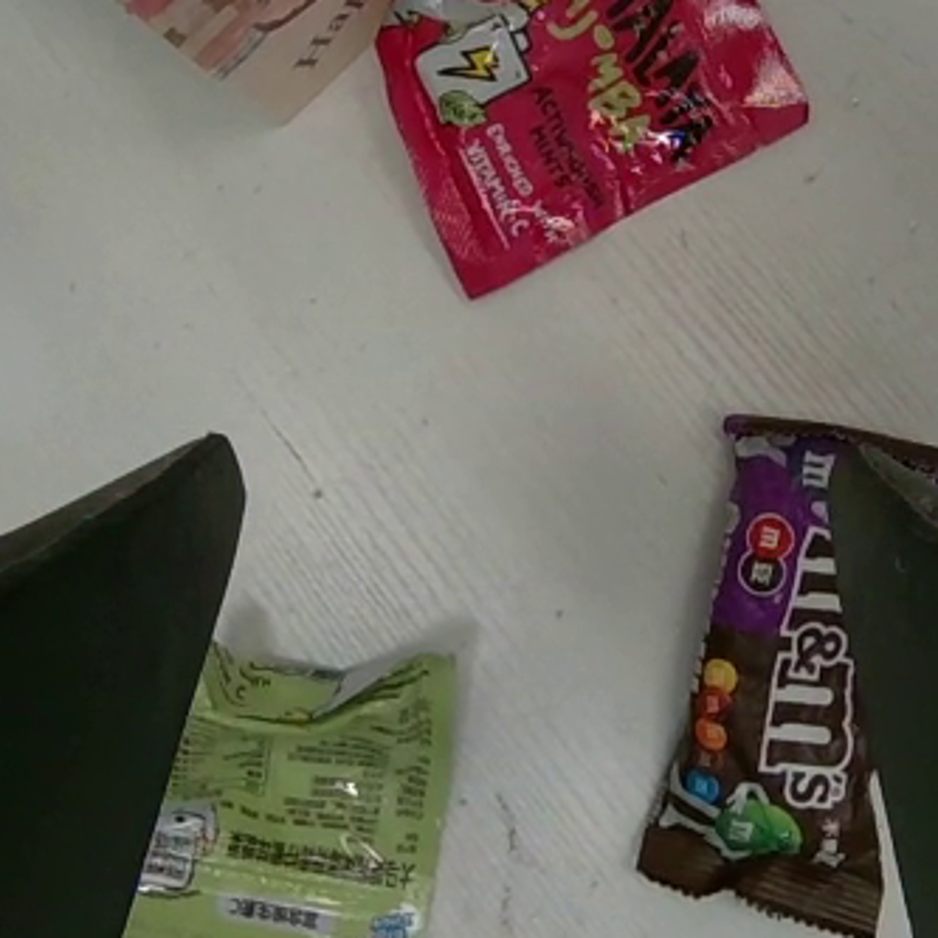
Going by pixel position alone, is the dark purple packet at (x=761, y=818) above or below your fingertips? below
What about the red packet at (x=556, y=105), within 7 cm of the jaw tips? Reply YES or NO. NO
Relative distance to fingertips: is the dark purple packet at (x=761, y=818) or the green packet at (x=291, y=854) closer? closer: the dark purple packet
